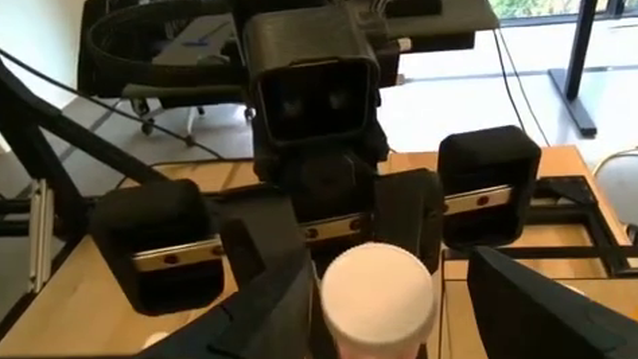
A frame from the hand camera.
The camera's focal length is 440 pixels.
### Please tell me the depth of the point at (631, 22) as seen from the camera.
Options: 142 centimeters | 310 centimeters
310 centimeters

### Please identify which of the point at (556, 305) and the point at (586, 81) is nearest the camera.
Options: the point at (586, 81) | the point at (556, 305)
the point at (556, 305)

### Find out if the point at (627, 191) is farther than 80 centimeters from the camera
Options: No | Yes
Yes

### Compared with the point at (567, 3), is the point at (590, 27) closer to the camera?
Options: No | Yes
Yes

